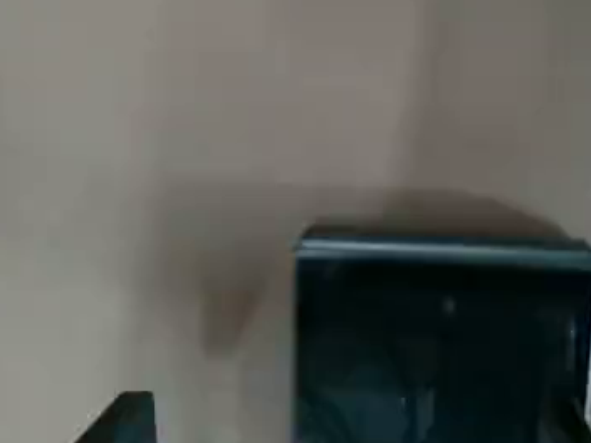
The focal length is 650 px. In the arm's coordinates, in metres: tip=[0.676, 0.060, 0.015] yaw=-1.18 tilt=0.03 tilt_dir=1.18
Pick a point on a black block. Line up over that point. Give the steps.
Black block: at (423, 366)
Where the gripper would land: (351, 403)
Gap right in the image ≈ 0.017 m
Gap up in the image ≈ 0.010 m
Image right, in the arm's axes = (cos(yaw), sin(yaw)) = (cos(-1.18), sin(-1.18)) = (0.381, -0.925)
Image up, in the arm's axes = (-sin(yaw), cos(yaw)) = (0.925, 0.381)
Move = gap right × image right + gap up × image up = 0.017 × (0.381, -0.925) + 0.010 × (0.925, 0.381) = (0.016, -0.012) m
Goal = tip + move = (0.676, 0.060) + (0.016, -0.012) = (0.692, 0.048) m
Length of the move = √(0.016² + (-0.012)²) = 0.02000 m
Already lined up (within 0.02 m)? 0.02000 ≥ 0.02, so no
